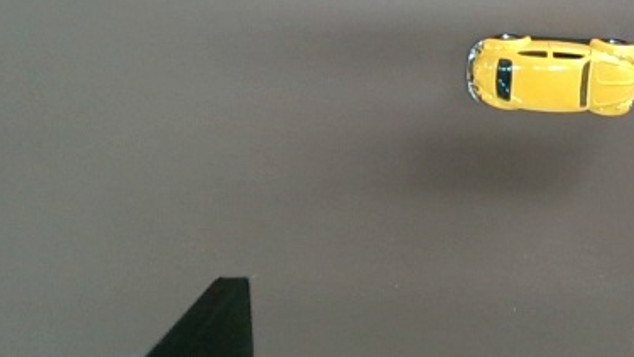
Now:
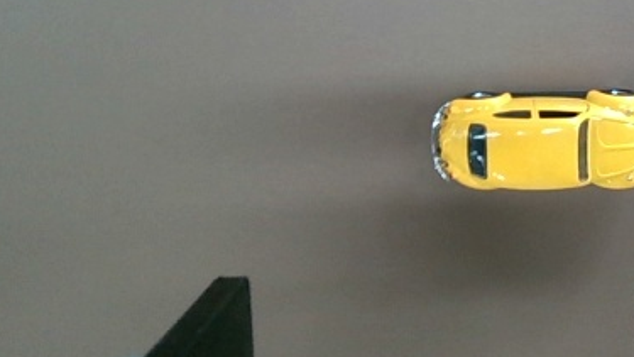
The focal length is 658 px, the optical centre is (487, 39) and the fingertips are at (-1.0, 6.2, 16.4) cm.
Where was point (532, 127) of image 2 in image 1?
[546, 64]
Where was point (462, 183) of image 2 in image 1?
[488, 103]
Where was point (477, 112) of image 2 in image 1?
[505, 50]
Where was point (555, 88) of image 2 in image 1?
[565, 35]
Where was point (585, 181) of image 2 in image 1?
[584, 108]
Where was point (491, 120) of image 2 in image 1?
[515, 57]
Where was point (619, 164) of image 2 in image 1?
[611, 97]
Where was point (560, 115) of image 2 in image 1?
[569, 57]
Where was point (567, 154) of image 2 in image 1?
[572, 86]
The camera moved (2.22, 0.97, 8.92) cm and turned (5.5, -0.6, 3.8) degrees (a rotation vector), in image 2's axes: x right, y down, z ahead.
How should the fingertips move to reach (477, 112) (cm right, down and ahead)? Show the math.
Same point in image 1: (505, 50)
Lens distortion: small
Without the rotation = (505, 50) rotated by (-5.5, 0.6, -3.8) degrees = (515, 112)
Disparity in x = 515 - 477 = 38 px
Pixels from centre = 515 - 487 = 28 px
Depth = (focal length * move right - pixels from centre * move ahead) / disparity = (658 * 2.22 - 28 * 8.92) / 38 = (1460.76 - 249.76) / 38 = 1211 / 38 = 31.9 cm
Right of the camera = (x - centre x) * depth / focal length = (477 - 487) * 31.9 / 658 = -0.5 cm
Down from the camera = (y - centre y) * depth / focal length = (112 - 39) * 31.9 / 658 = 3.5 cm
From the fingertips = (right, down, depth) - fingertips = (-0.5, 3.5, 31.9) - (-1.0, 6.2, 16.4) = (0.5, -2.7, 15.5) cm
Between the fingers? no
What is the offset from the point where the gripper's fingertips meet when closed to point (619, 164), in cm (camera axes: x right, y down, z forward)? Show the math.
Same point in image 1: (611, 97)
Lens distortion: small, but the parallax is too slight for a reliable depth
Depth by eye ≈ 31.6 cm
Right of the camera = (x - centre x) * depth / focal length = (619 - 487) * 31.6 / 658 = 6.3 cm
Down from the camera = (y - centre y) * depth / focal length = (164 - 39) * 31.6 / 658 = 6.0 cm
From the fingertips = (right, down, depth) - fingertips = (6.3, 6.0, 31.6) - (-1.0, 6.2, 16.4) = (7.3, -0.2, 15.2) cm
Between the fingers? no
